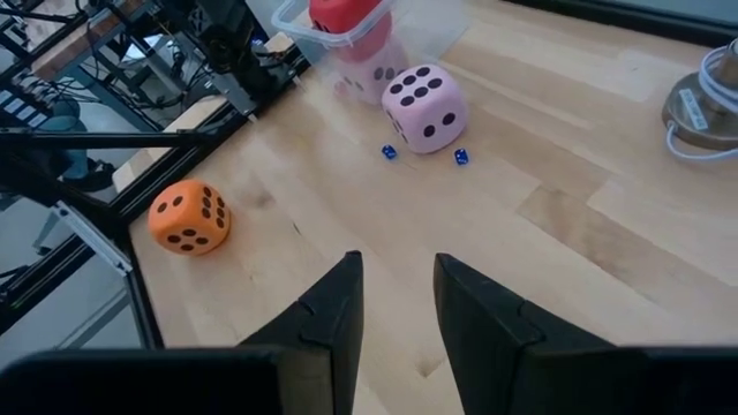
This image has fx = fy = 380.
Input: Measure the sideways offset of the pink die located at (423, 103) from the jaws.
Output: Just about 0.054 meters right.
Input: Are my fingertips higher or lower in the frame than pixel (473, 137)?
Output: The fingertips are lower in the frame.
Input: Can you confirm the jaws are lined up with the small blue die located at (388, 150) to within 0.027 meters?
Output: No
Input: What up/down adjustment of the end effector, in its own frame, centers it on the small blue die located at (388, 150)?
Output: It's 0.052 meters down in the gripper's frame.
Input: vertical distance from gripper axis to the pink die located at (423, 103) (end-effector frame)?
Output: Estimate: 0.014 meters up.
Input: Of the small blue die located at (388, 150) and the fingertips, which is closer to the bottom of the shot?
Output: The fingertips are nearer the bottom of the shot than the small blue die located at (388, 150).
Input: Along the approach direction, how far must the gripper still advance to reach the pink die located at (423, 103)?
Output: Approximately 0.347 meters.
